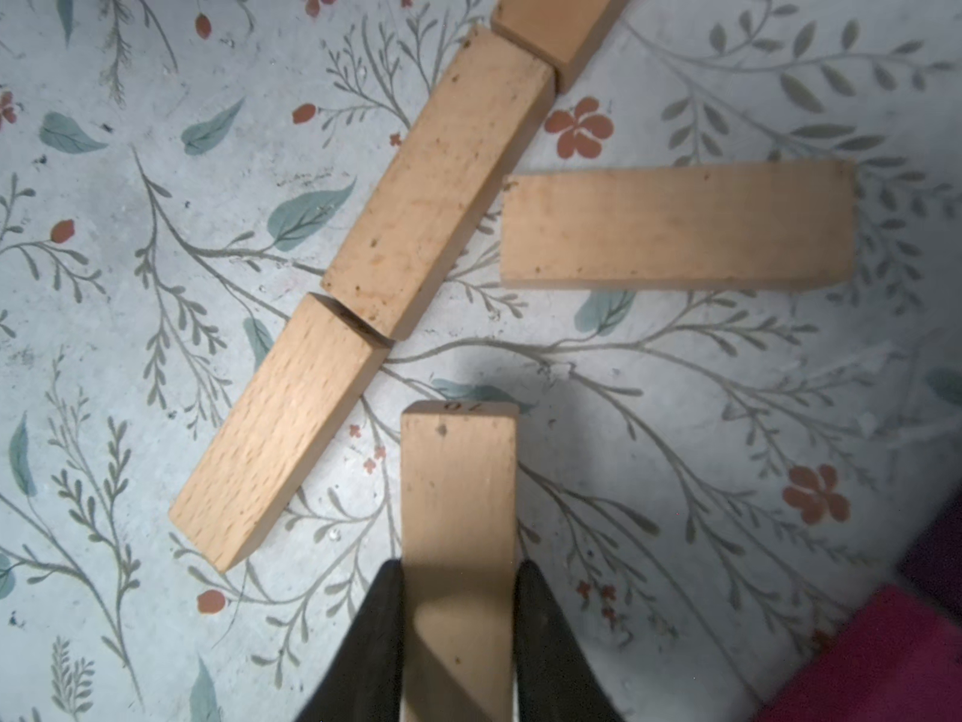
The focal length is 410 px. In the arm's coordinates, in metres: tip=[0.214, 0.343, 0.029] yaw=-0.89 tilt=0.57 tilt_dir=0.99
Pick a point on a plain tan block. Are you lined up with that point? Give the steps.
Plain tan block: pixel (459, 482)
Spot straight below the gripper: (466, 584)
Error right in the picture ≈ 0.001 m
Error up in the picture ≈ 0.025 m
Picture right, in the arm's axes = (cos(yaw), sin(yaw)) = (cos(-0.89), sin(-0.89)) = (0.629, -0.777)
Picture up, in the arm's axes = (-sin(yaw), cos(yaw)) = (0.777, 0.629)
Move = error right × picture right + error up × picture up = 0.001 × (0.629, -0.777) + 0.025 × (0.777, 0.629) = (0.020, 0.015) m
New position = tip + move = (0.214, 0.343) + (0.020, 0.015) = (0.234, 0.358) m
Distance to move = √(0.020² + 0.015²) = 0.025 m
Lined up (within 0.02 m)? 0.025 ≥ 0.02, so no
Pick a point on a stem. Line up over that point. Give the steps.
Stem: pixel (468, 348)
Spot straight below the gripper: (466, 584)
Error right in the picture ≈ -0.003 m
Error up in the picture ≈ 0.054 m
Picture right, in the arm's axes = (cos(yaw), sin(yaw)) = (cos(-0.89), sin(-0.89)) = (0.629, -0.777)
Picture up, in the arm's axes = (-sin(yaw), cos(yaw)) = (0.777, 0.629)
Move = error right × picture right + error up × picture up = -0.003 × (0.629, -0.777) + 0.054 × (0.777, 0.629) = (0.040, 0.036) m
New position = tip + move = (0.214, 0.343) + (0.040, 0.036) = (0.254, 0.379) m
Distance to move = √(0.040² + 0.036²) = 0.054 m
Lined up already (within 0.02 m)? 0.054 ≥ 0.02, so no
